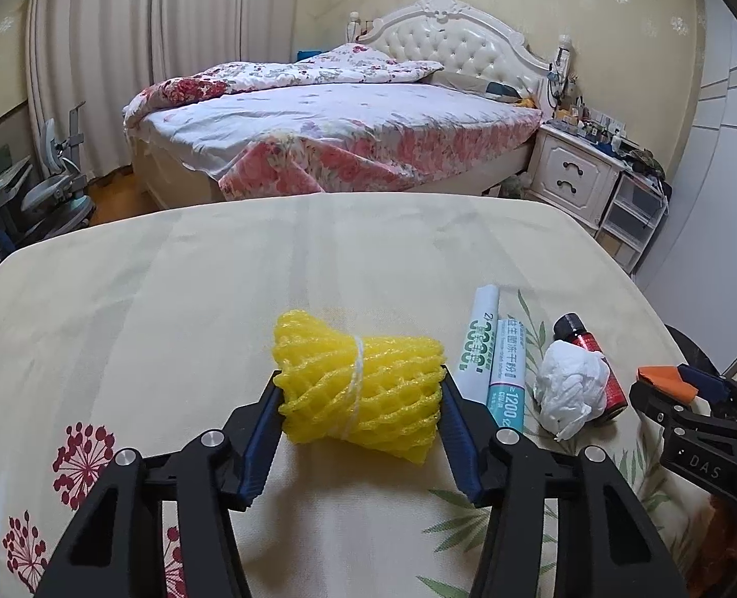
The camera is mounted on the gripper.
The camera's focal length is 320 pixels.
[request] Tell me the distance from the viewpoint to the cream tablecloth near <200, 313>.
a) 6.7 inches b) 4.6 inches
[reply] a
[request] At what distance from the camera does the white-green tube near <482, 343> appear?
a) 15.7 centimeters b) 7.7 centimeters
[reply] a
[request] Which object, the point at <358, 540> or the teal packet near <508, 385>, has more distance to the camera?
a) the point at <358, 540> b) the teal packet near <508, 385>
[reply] b
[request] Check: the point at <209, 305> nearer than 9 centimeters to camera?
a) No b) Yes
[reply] a
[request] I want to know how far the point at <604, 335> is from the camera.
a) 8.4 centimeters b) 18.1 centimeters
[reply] b
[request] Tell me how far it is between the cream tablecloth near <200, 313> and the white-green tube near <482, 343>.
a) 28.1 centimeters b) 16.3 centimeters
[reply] b
